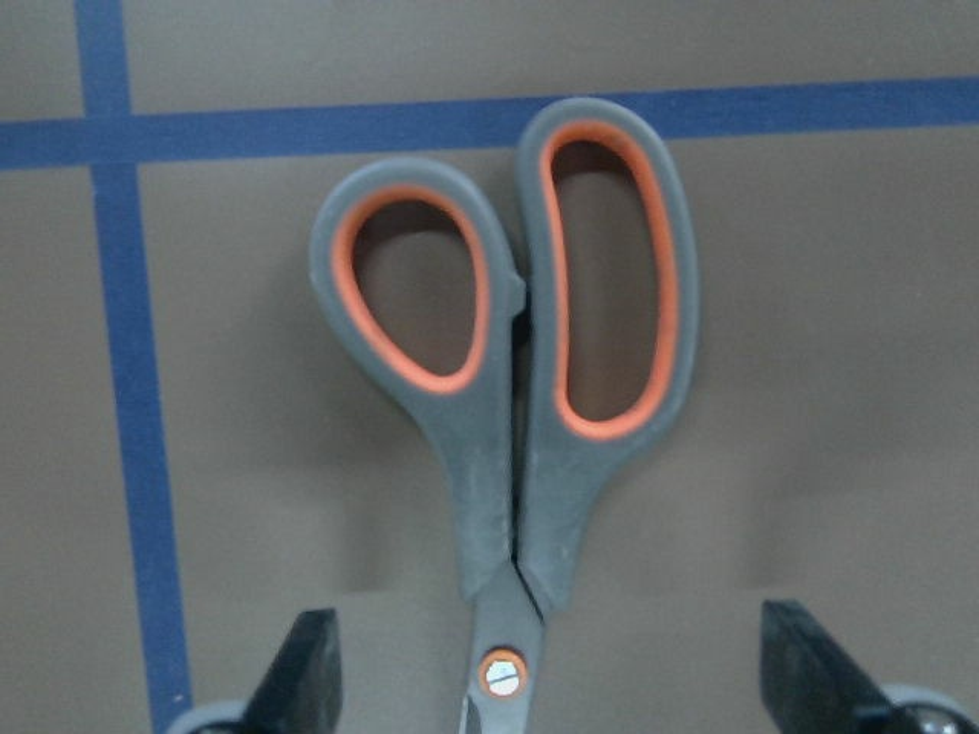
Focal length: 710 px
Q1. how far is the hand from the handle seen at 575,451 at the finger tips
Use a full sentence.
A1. The straight-line distance between the gripper tips and the handle seen at 575,451 is 0.044 metres.

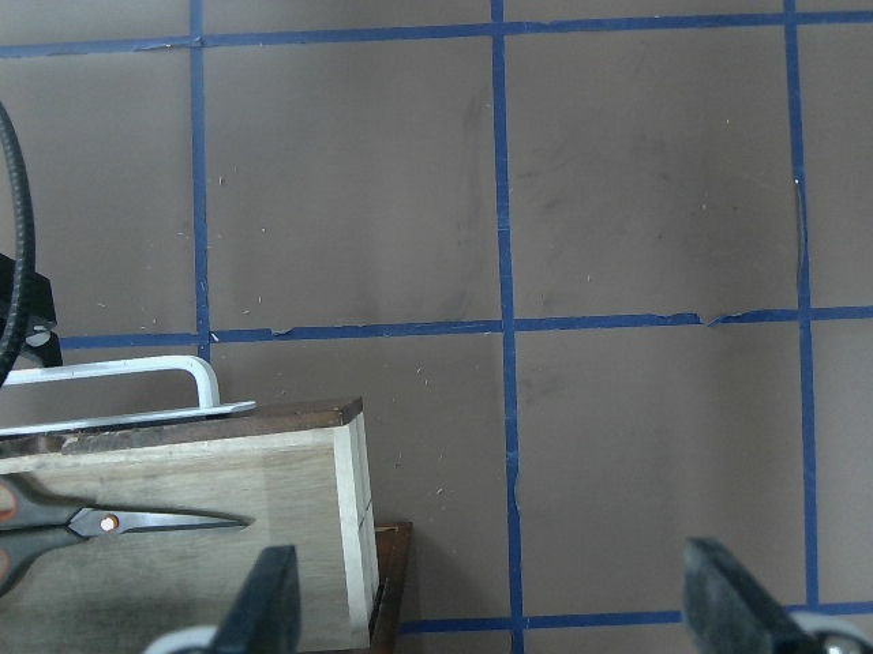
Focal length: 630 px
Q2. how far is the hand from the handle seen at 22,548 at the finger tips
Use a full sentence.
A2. The straight-line distance between the gripper tips and the handle seen at 22,548 is 0.285 metres.

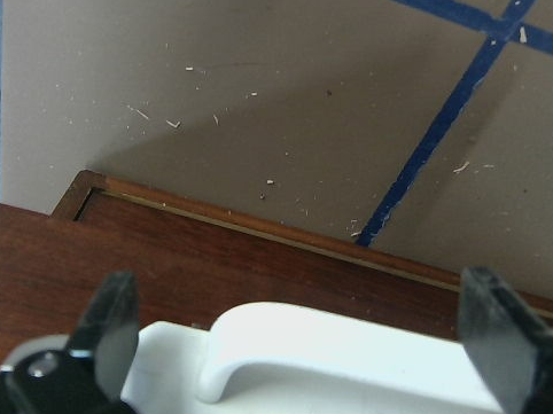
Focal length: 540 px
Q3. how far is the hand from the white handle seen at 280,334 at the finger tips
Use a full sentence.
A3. The straight-line distance between the gripper tips and the white handle seen at 280,334 is 0.020 metres.

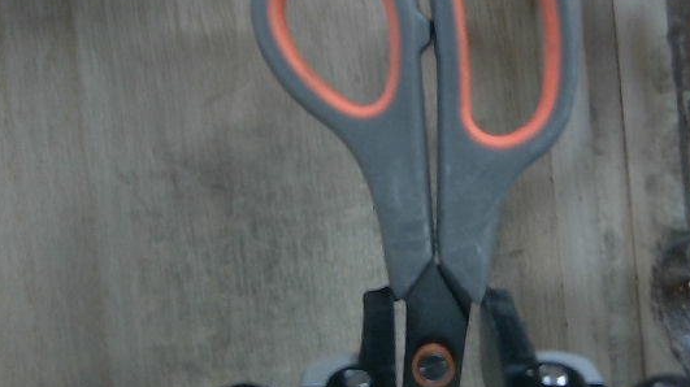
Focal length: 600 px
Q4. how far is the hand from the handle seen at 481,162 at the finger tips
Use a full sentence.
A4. The straight-line distance between the gripper tips and the handle seen at 481,162 is 0.051 metres.

